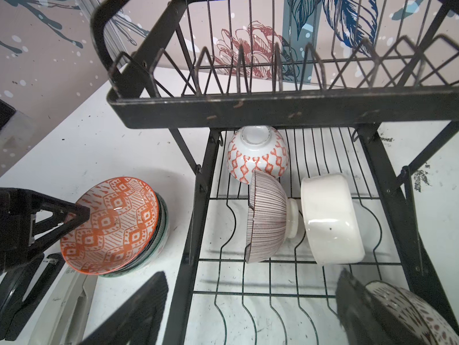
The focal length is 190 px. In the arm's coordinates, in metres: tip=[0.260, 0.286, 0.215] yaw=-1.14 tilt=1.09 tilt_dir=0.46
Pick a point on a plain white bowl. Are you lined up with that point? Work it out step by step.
Plain white bowl: pixel (326, 200)
Where the gripper would land if it went straight down: (260, 304)
Gap right in the picture: about 0.080 m
Gap up in the picture: about 0.084 m
Picture right, in the arm's axes = (cos(yaw), sin(yaw)) = (cos(-1.14), sin(-1.14)) = (0.418, -0.909)
Picture up, in the arm's axes = (-sin(yaw), cos(yaw)) = (0.909, 0.418)
Move = gap right * picture right + gap up * picture up = 0.080 * (0.418, -0.909) + 0.084 * (0.909, 0.418) = (0.110, -0.038) m
Target = tip + move = (0.260, 0.286) + (0.110, -0.038) = (0.370, 0.248) m
Distance to move = sqrt(0.110^2 + (-0.038)^2) = 0.116 m
Lined up (within 0.02 m)? 0.116 >= 0.02, so no
